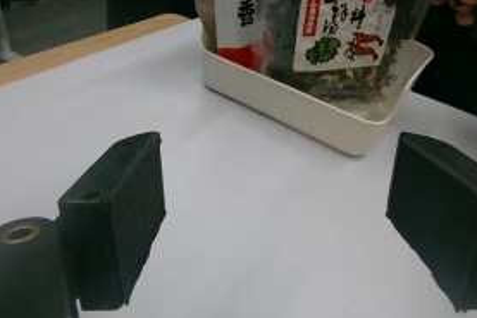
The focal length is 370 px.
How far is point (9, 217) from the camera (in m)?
0.26
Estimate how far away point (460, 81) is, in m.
0.55
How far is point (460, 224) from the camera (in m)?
0.08
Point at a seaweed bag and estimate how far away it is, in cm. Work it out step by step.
Position in the image: (333, 33)
Edge pixels: (255, 38), (412, 38)
Size in pixels = 412 − 255 = 157 px
Physical size ≈ 16.0 cm
Depth = focal length × physical size / size in pixels = 370 × 16.0 / 157 = 37.7 cm
